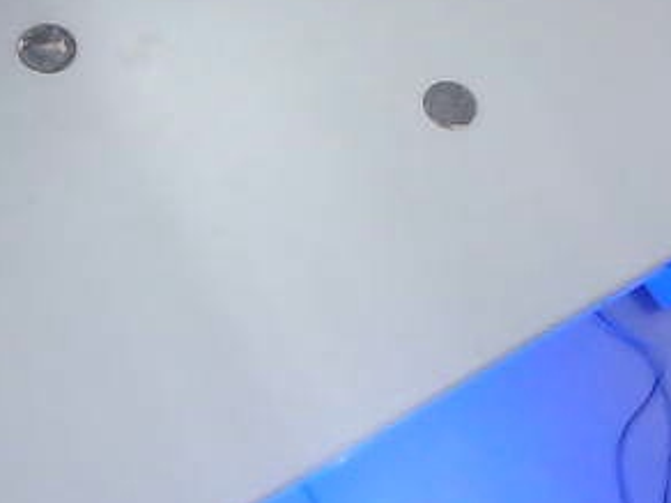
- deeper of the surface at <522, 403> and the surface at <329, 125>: the surface at <522, 403>
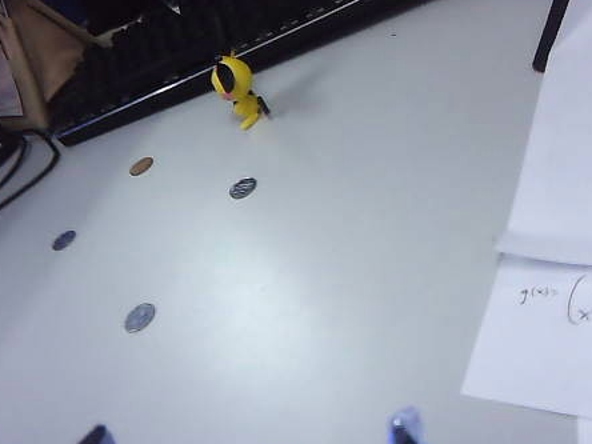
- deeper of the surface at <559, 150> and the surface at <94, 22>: the surface at <94, 22>
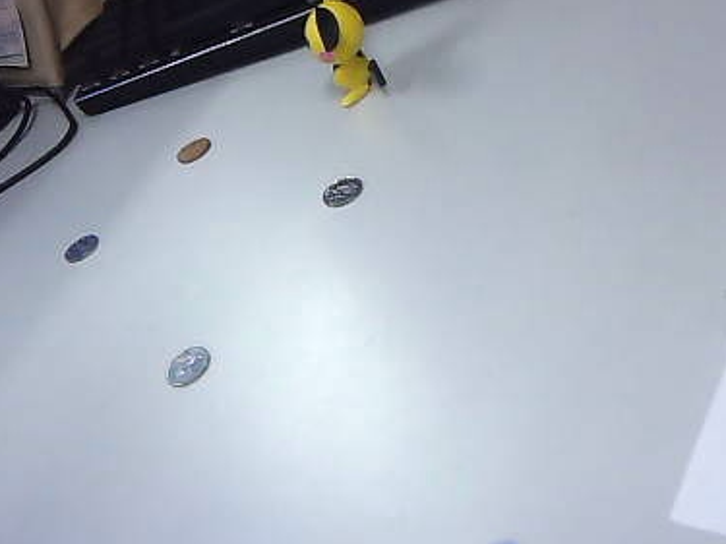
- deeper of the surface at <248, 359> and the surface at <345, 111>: the surface at <345, 111>
